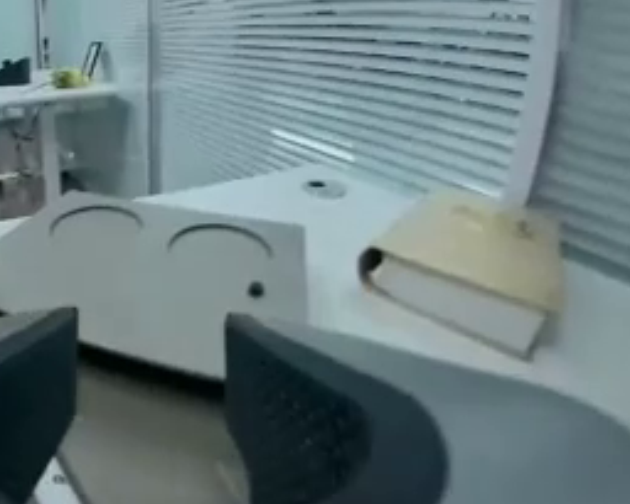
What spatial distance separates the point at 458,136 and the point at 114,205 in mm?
456

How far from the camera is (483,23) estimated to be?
441 mm

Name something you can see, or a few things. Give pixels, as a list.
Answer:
- marker (55, 500)

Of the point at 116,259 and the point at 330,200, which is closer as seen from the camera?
the point at 116,259

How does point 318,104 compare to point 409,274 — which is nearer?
point 409,274

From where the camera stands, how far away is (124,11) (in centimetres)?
108.5

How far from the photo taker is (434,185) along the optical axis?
22.57 inches

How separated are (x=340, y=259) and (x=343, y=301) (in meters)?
0.069

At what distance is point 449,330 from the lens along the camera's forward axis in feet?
1.106

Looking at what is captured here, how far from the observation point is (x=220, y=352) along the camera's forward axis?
7.98 inches

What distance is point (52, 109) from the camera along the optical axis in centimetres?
116.7

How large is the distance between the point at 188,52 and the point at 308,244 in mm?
787

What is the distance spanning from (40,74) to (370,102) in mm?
1866

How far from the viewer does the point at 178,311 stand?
0.725ft

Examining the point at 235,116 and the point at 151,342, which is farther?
the point at 235,116

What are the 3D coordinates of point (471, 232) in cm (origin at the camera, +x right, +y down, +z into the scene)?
(15.6, -1.5, 39.7)

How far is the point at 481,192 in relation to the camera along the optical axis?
1.731 feet

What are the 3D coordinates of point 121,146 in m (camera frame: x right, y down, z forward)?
(-0.828, -0.443, 1.424)
